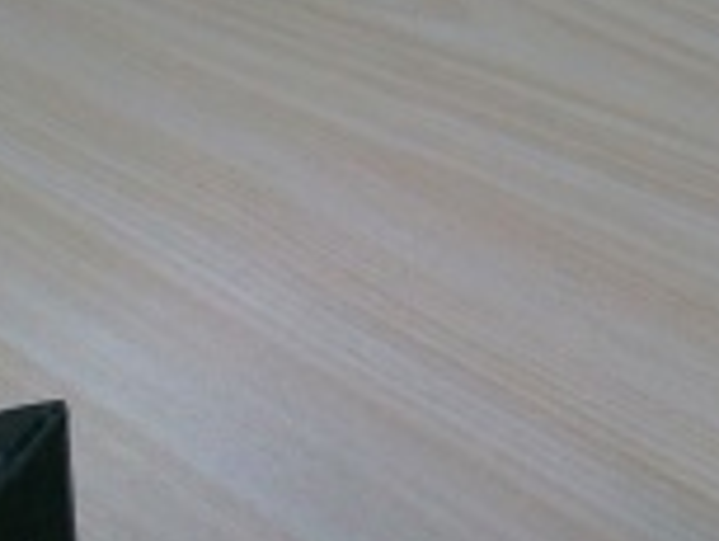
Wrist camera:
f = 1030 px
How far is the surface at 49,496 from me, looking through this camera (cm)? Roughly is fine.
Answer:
The camera is 9 cm from the surface at 49,496.
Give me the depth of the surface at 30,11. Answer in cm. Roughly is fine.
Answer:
Roughly 25 cm.
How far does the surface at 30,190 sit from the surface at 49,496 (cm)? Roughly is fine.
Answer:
It's about 13 cm.
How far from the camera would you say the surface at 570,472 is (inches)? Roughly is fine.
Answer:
The depth is 6 in.
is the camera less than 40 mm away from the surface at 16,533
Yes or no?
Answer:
no
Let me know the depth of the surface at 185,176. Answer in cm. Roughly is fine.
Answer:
The depth is 21 cm.
